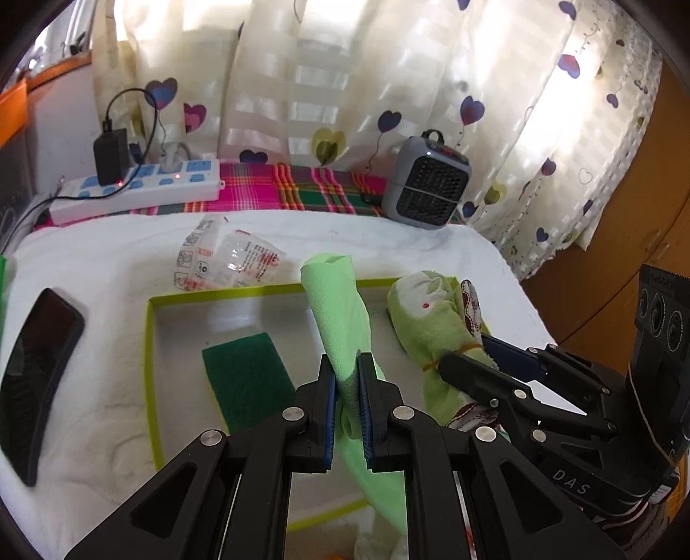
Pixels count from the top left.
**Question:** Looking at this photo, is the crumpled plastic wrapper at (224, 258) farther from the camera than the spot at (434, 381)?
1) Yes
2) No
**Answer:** 1

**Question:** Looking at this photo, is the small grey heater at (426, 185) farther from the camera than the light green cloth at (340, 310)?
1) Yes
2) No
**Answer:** 1

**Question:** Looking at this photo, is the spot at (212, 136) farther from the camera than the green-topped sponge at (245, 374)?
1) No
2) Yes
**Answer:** 2

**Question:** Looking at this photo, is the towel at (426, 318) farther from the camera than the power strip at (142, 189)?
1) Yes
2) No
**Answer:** 2

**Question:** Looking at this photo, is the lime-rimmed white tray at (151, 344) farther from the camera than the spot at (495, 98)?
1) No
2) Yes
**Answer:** 1

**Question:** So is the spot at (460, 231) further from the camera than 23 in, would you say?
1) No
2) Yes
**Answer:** 1

